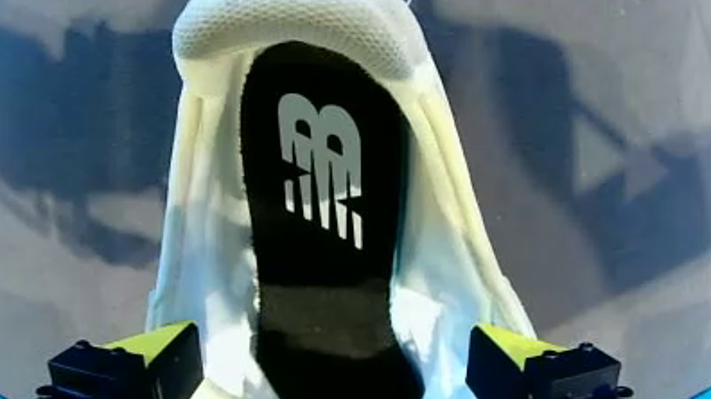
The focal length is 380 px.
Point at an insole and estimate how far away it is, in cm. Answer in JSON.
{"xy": [322, 126], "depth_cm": 13.0}
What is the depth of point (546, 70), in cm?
16.7
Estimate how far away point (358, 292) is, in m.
0.148
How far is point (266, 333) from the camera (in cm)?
14.7
